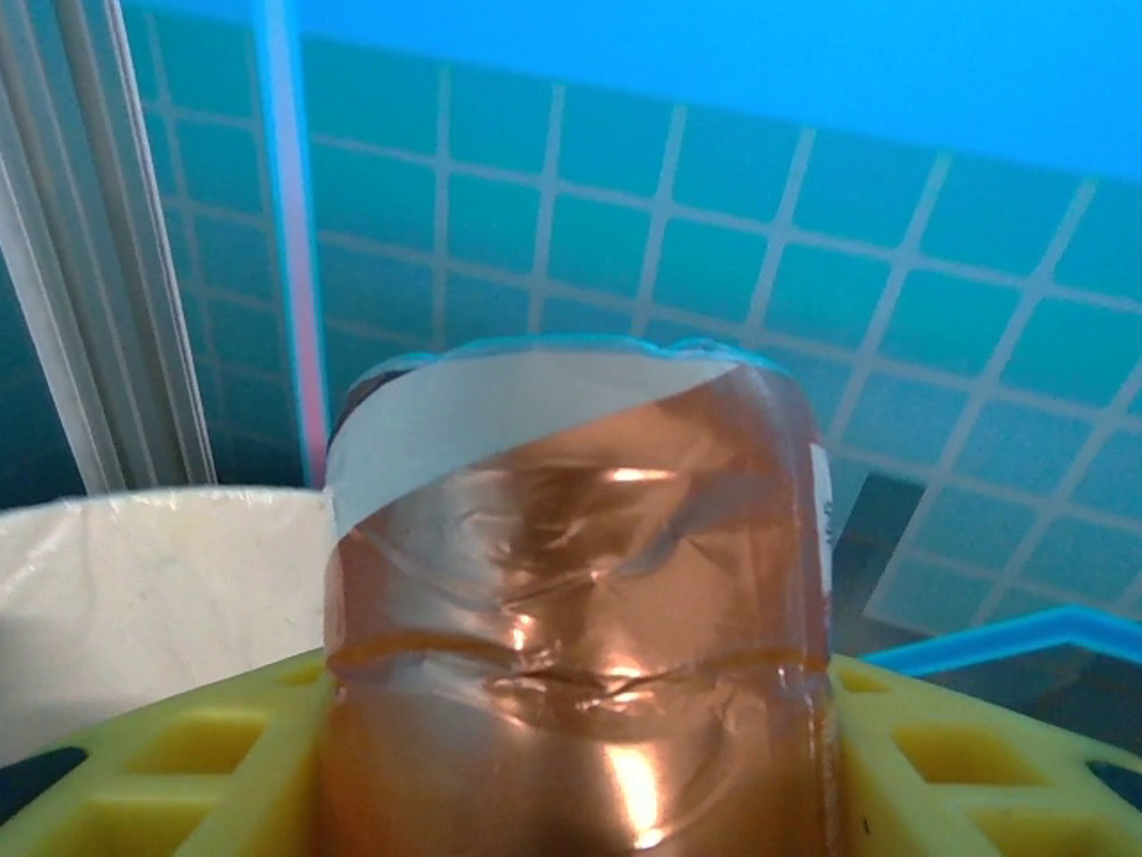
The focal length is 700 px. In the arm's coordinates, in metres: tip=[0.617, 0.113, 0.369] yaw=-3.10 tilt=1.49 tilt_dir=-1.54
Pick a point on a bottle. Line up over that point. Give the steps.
Bottle: at (577, 607)
Going straight down, the gripper lands at: (580, 682)
Offset right in the image: about -0.005 m
Offset up in the image: about -0.016 m, ignoring height (the point only appears above the landing spot because of the viewpoint)
Image right, in the arm's axes = (cos(yaw), sin(yaw)) = (cos(-3.10), sin(-3.10)) = (-0.999, -0.042)
Image up, in the arm's axes = (-sin(yaw), cos(yaw)) = (0.042, -0.999)
Move = offset right * image right + offset up * image up = -0.005 * (-0.999, -0.042) + (-0.016) * (0.042, -0.999) = (0.004, 0.016) m
Target = tip + move = (0.617, 0.113) + (0.004, 0.016) = (0.621, 0.129) m
Distance to move = sqrt(0.004^2 + 0.016^2) = 0.016 m
Lined up before the move (within 0.02 m)? 0.016 < 0.02, so yes
